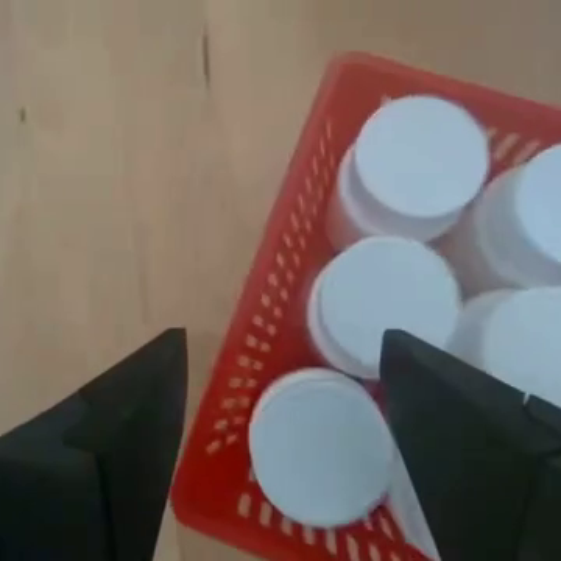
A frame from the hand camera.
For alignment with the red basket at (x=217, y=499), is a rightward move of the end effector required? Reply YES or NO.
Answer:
NO
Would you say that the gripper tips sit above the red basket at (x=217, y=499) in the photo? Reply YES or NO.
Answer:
YES
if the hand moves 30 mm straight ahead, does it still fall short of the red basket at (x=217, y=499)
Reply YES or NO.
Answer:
NO
